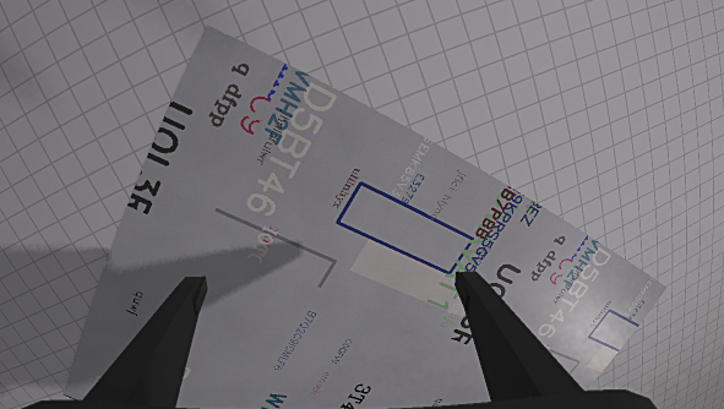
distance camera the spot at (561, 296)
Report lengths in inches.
10.6 inches
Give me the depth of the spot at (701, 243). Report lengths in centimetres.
27.9 centimetres
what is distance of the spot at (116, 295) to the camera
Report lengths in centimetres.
22.2 centimetres
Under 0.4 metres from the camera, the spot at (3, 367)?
Yes
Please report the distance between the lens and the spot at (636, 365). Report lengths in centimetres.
31.1 centimetres
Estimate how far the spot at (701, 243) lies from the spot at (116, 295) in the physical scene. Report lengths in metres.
0.335 metres
